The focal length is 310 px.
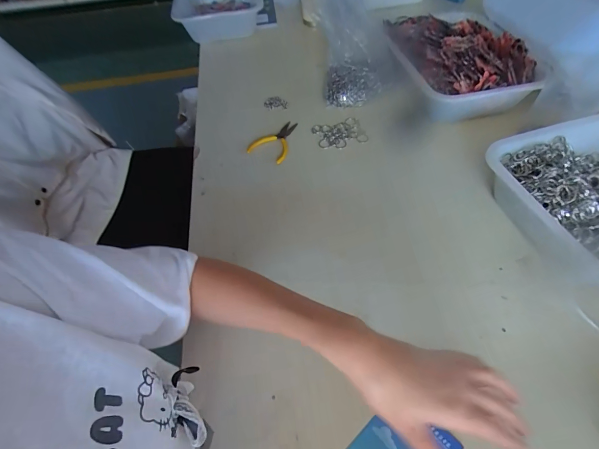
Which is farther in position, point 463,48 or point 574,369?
point 463,48

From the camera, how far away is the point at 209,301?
0.319 meters

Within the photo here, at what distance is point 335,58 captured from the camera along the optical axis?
63.0 centimetres

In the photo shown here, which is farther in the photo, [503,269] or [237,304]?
[503,269]

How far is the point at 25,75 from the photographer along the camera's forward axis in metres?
0.862

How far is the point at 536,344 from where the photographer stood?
375mm

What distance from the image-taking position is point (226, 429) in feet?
1.107

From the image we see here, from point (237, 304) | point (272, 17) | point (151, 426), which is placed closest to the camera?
point (151, 426)

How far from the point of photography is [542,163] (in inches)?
17.50

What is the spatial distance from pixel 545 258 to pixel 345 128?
39.1cm

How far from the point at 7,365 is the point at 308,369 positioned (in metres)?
0.268

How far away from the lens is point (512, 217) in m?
0.456

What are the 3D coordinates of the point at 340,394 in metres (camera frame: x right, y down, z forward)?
(0.046, 0.191, 0.347)

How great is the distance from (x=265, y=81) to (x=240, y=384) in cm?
79.6

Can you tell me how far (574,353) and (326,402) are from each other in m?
0.300

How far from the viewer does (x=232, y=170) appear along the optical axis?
1.911ft

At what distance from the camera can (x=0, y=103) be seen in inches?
31.65

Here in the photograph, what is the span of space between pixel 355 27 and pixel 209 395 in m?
0.707

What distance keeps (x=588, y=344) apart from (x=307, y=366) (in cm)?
33.6

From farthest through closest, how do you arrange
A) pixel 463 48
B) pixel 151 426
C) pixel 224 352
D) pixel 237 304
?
pixel 463 48 > pixel 224 352 > pixel 237 304 > pixel 151 426

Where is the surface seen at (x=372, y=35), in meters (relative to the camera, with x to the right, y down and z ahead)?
(0.158, -0.408, 0.665)

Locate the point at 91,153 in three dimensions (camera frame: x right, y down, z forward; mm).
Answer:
(-698, -238, 1033)
